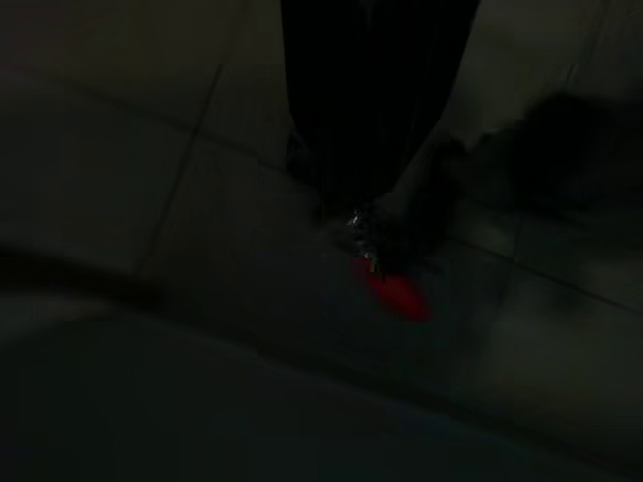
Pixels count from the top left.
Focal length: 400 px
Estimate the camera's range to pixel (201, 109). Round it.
Estimated at 0.62 m.
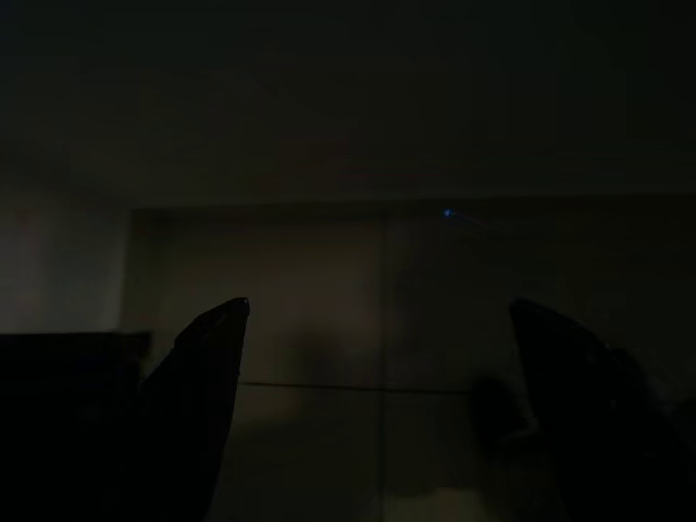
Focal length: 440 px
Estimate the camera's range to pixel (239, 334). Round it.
Estimated at 0.10 m.
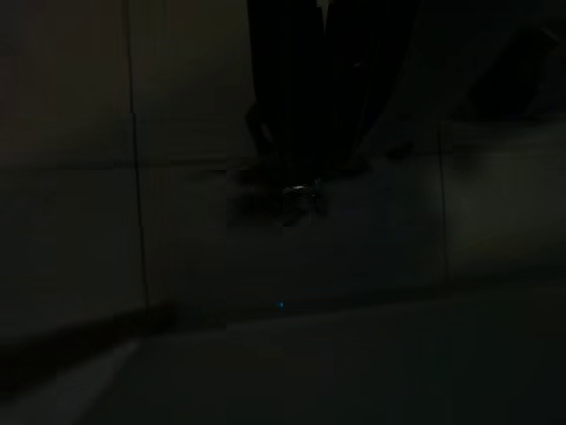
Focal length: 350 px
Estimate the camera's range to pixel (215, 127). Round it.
Estimated at 0.61 m.
